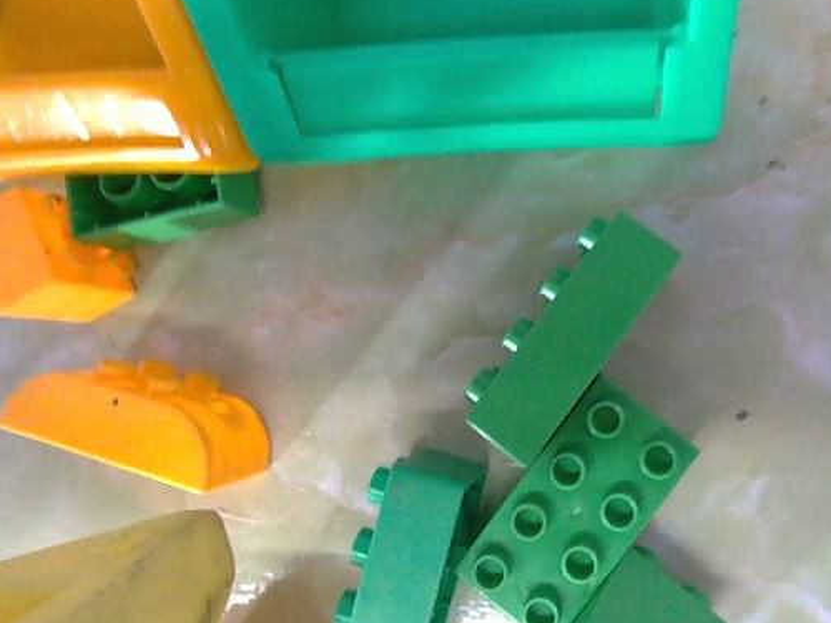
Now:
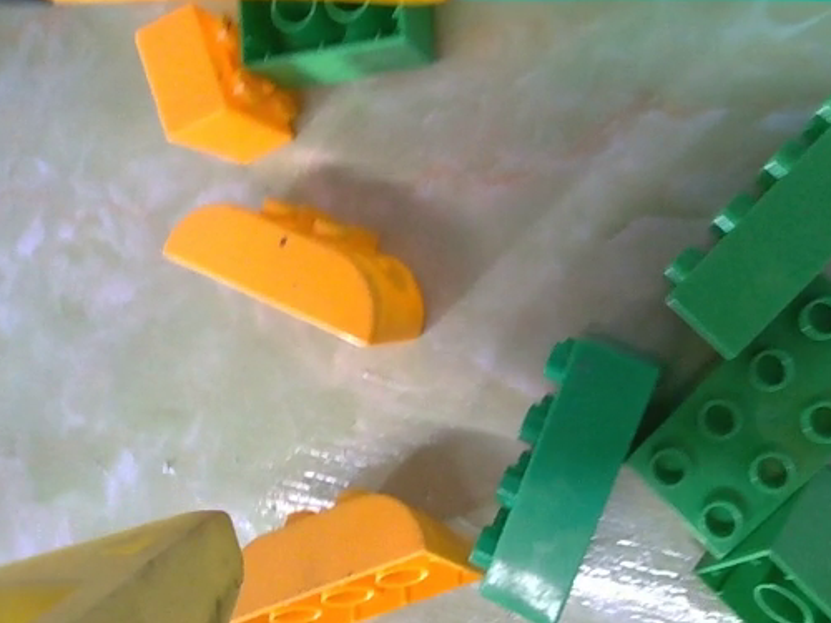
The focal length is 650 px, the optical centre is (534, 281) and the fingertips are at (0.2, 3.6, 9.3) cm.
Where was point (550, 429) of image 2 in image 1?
[374, 552]
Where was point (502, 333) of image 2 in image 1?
[344, 456]
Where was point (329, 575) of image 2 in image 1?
out of view
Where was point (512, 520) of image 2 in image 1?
out of view
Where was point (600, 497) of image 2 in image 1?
[425, 610]
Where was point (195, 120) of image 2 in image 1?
[25, 294]
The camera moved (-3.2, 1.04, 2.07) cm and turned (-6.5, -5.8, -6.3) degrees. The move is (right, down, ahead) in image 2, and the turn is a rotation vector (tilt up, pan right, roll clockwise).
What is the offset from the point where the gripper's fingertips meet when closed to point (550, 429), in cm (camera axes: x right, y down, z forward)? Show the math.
Match in image 1: (374, 552)
Lens distortion: small
Corrected for the turn = (374, 552) rotated by (6.5, 5.8, 6.3) degrees = (424, 450)
Disparity in x = 424 - 550 = -126 px
Pixels from centre = 424 - 534 = -110 px
Depth = (focal length * move right - pixels from centre * move ahead) / disparity = (650 * (-3.2) - (-110) * 2.07) / (-126) = (-2080 - (-227.7)) / (-126) = -1852.3 / (-126) = 14.7 cm
Right of the camera = (x - centre x) * depth / focal length = (550 - 534) * 14.7 / 650 = 0.4 cm
Down from the camera = (y - centre y) * depth / focal length = (429 - 281) * 14.7 / 650 = 3.3 cm
Offset = (right, down, depth) - fingertips = (0.4, 3.3, 14.7) - (0.2, 3.6, 9.3) = (0.2, -0.3, 5.4) cm
Between the fingers? no
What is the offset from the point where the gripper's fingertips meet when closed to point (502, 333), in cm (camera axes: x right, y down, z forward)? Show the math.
Match in image 1: (344, 456)
Lens distortion: small
Corrected for the turn = (344, 456) rotated by (6.5, 5.8, 6.3) degrees = (404, 359)
Disparity in x = 404 - 502 = -98 px
Pixels from centre = 404 - 534 = -130 px
Depth = (focal length * move right - pixels from centre * move ahead) / disparity = (650 * (-3.2) - (-130) * 2.07) / (-98) = (-2080 - (-269.1)) / (-98) = -1810.9 / (-98) = 18.5 cm
Right of the camera = (x - centre x) * depth / focal length = (502 - 534) * 18.5 / 650 = -0.9 cm
Down from the camera = (y - centre y) * depth / focal length = (333 - 281) * 18.5 / 650 = 1.5 cm
Offset = (right, down, depth) - fingertips = (-0.9, 1.5, 18.5) - (0.2, 3.6, 9.3) = (-1.1, -2.1, 9.2) cm
Between the fingers? no
